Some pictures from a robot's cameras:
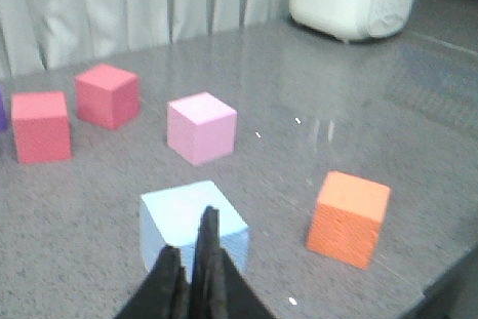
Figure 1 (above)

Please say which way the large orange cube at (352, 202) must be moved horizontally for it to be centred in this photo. Left
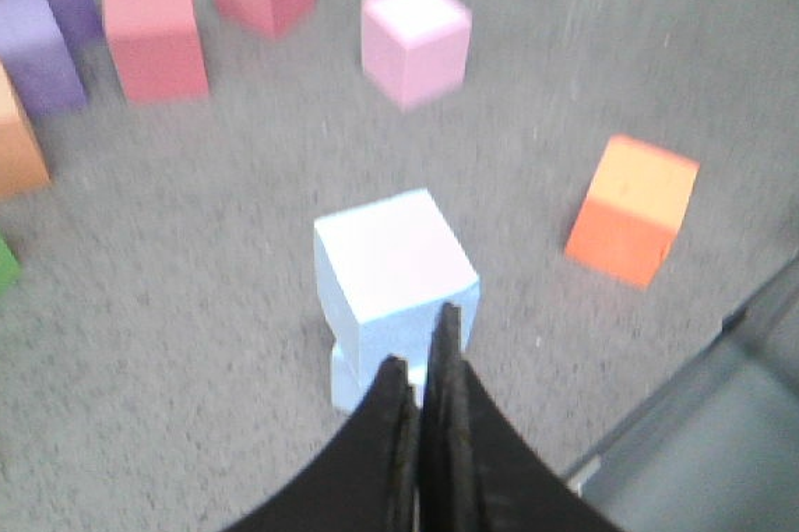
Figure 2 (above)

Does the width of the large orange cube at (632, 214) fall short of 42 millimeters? No
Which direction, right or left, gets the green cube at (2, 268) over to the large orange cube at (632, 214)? Right
